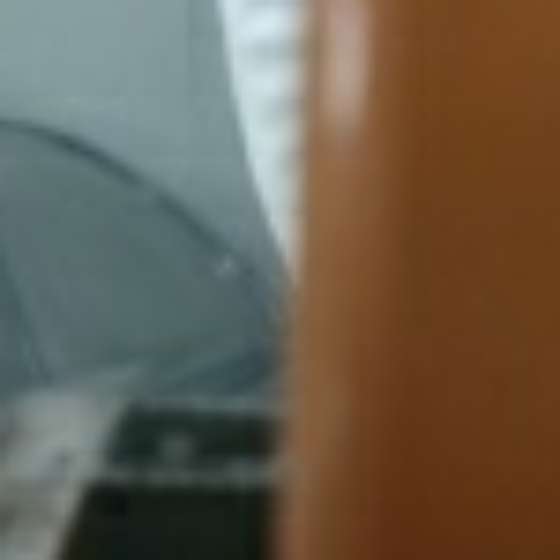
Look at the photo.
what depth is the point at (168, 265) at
About 24.5 cm from the camera.
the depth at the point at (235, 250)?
That's 24.2 cm.
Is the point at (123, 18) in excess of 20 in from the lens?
Nope.
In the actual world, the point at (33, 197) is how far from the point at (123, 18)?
~5.0 cm
